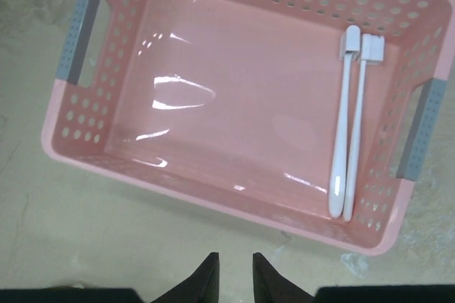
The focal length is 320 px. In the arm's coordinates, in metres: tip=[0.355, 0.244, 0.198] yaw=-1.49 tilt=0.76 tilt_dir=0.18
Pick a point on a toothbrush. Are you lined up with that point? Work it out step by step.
Toothbrush: pixel (349, 40)
Spot straight below the gripper: (252, 217)
Error right in the picture ≈ 0.094 m
Error up in the picture ≈ 0.171 m
Picture right, in the arm's axes = (cos(yaw), sin(yaw)) = (cos(-1.49), sin(-1.49)) = (0.081, -0.997)
Picture up, in the arm's axes = (-sin(yaw), cos(yaw)) = (0.997, 0.081)
Move = error right × picture right + error up × picture up = 0.094 × (0.081, -0.997) + 0.171 × (0.997, 0.081) = (0.178, -0.080) m
New position = tip + move = (0.355, 0.244) + (0.178, -0.080) = (0.533, 0.164) m
Length of the move = √(0.178² + (-0.080)²) = 0.195 m
Lined up (within 0.02 m)? 0.195 ≥ 0.02, so no
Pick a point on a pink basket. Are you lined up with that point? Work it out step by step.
Pink basket: pixel (200, 120)
Spot straight below the gripper: (252, 217)
Error right in the picture ≈ -0.054 m
Error up in the picture ≈ 0.102 m
Picture right, in the arm's axes = (cos(yaw), sin(yaw)) = (cos(-1.49), sin(-1.49)) = (0.081, -0.997)
Picture up, in the arm's axes = (-sin(yaw), cos(yaw)) = (0.997, 0.081)
Move = error right × picture right + error up × picture up = -0.054 × (0.081, -0.997) + 0.102 × (0.997, 0.081) = (0.097, 0.062) m
New position = tip + move = (0.355, 0.244) + (0.097, 0.062) = (0.452, 0.306) m
Length of the move = √(0.097² + 0.062²) = 0.115 m
Lined up (within 0.02 m)? 0.115 ≥ 0.02, so no
